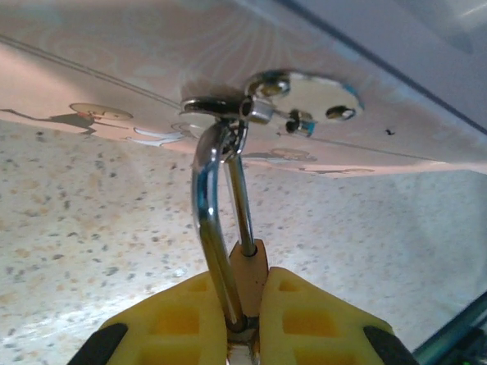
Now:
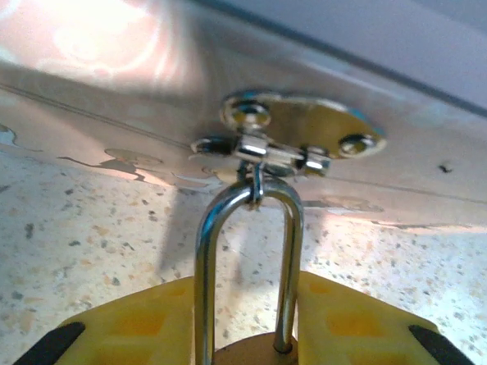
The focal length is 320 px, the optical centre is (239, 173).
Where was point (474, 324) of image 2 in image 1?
[310, 252]
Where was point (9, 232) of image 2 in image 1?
out of view
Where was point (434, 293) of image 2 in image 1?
[286, 228]
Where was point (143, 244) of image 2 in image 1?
[29, 162]
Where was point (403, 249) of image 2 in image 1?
[270, 193]
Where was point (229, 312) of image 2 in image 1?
[110, 230]
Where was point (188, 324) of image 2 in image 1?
on the gripper
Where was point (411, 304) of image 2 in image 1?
[267, 235]
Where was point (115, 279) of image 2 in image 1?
out of view
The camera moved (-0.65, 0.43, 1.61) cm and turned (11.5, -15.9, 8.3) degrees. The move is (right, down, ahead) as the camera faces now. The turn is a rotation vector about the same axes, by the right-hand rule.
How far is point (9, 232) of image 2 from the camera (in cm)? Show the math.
Same point in image 1: out of view, so can't triangulate
Depth ≈ 9.1 cm
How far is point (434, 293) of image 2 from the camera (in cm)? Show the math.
Same point in image 1: (286, 228)
Lens distortion: small
With the camera's turn undone = (286, 228) rotated by (-11.5, 15.9, -8.3) degrees = (403, 290)
Disparity in x = 403 − 434 = -31 px
Pixels from centre = 403 − 239 = 164 px
Depth = (focal length × move right − pixels from centre × move ahead) ÷ disparity = (320 × (-0.65) − 164 × 1.61) ÷ (-31) = (-208 − 264.04) ÷ (-31) = -472.04 ÷ (-31) = 15.2 cm
